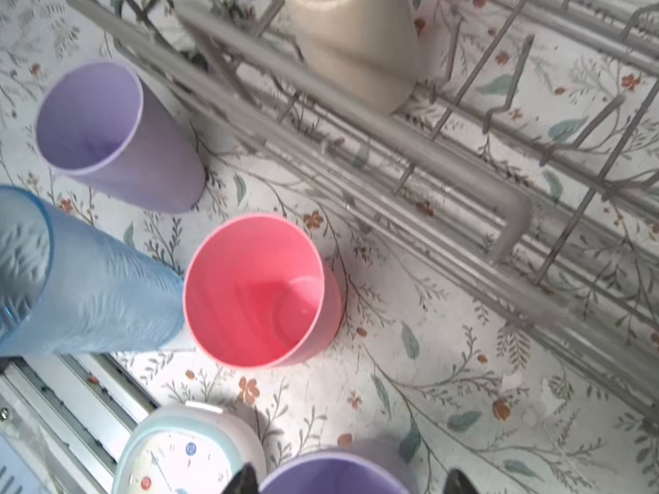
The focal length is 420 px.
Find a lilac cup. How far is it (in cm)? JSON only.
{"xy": [114, 121], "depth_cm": 30.4}
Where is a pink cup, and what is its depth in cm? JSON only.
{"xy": [262, 301], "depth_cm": 31.1}
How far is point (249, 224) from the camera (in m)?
0.236
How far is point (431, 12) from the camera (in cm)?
36.1
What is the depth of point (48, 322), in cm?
21.0
